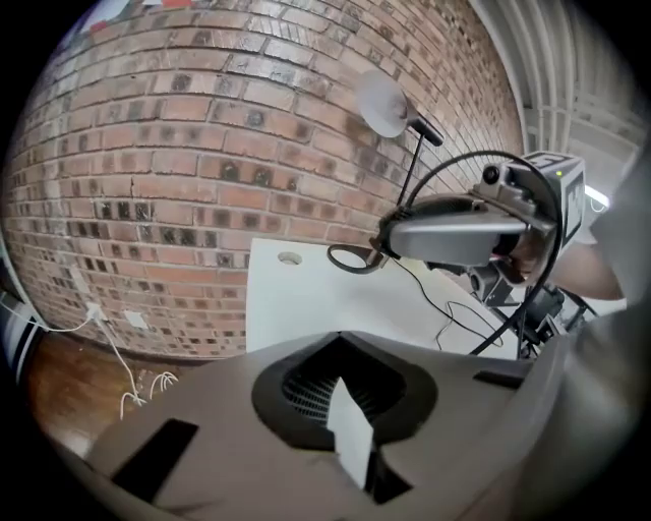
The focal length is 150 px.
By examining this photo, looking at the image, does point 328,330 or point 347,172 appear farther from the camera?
point 347,172

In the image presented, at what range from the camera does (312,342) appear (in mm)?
90

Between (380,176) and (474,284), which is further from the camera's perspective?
(380,176)

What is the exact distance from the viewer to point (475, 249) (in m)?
0.081

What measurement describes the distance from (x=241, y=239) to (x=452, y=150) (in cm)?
86.9

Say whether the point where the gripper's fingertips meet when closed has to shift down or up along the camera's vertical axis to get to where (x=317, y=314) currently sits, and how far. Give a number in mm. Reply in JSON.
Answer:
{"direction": "down", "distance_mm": 45}

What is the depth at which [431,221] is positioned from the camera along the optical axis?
90 mm

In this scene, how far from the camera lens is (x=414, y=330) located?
0.905 feet

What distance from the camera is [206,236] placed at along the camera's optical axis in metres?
0.325

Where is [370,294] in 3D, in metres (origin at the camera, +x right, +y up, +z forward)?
(0.076, -0.090, 0.341)

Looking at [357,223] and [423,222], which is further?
[357,223]

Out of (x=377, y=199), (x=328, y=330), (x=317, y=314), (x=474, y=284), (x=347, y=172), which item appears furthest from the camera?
(x=377, y=199)

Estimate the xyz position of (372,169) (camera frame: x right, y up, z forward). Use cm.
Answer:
(10.5, 25.8, 42.0)

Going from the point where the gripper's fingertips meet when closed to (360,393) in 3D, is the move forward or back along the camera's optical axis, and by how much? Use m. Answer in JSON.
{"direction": "back", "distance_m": 0.034}

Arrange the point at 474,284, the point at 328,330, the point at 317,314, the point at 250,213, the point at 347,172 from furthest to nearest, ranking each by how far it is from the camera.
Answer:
the point at 347,172, the point at 250,213, the point at 317,314, the point at 328,330, the point at 474,284

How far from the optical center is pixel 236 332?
523mm

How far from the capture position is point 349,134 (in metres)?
0.340

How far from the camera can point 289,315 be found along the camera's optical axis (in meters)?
0.221

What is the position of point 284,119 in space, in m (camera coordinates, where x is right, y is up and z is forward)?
(-0.120, 0.305, 0.267)

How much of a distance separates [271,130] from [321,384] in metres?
0.430

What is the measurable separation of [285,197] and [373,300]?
32.9 cm

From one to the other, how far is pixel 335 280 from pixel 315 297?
79 mm

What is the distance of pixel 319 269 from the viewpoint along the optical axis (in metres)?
0.362

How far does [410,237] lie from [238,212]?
0.391m

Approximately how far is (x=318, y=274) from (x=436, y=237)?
0.925 feet

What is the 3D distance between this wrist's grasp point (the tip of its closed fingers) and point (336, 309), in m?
0.162

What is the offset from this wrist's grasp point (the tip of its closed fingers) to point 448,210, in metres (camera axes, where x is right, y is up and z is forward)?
(0.093, 0.095, 0.010)
